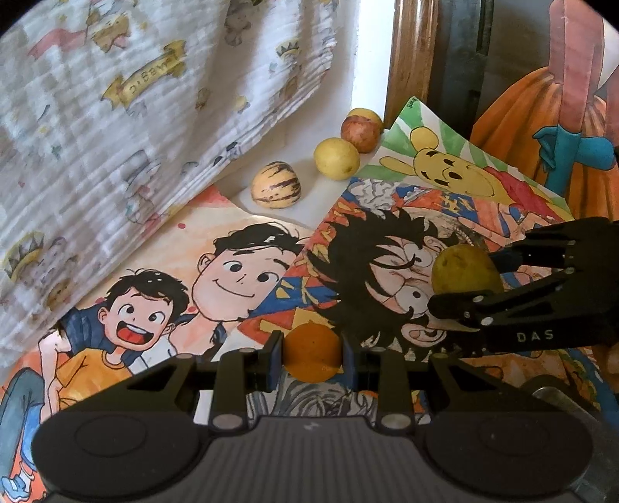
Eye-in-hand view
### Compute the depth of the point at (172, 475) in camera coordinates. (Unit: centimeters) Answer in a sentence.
It's 3.9 centimetres away.

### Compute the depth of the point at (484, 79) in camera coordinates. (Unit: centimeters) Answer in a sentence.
It's 47.9 centimetres away.

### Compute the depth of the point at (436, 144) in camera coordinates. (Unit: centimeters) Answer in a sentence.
It's 44.5 centimetres away.

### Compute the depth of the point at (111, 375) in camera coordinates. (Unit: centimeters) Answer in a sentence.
It's 15.9 centimetres away.

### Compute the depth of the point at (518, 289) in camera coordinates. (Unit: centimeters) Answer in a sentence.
It's 13.5 centimetres away.

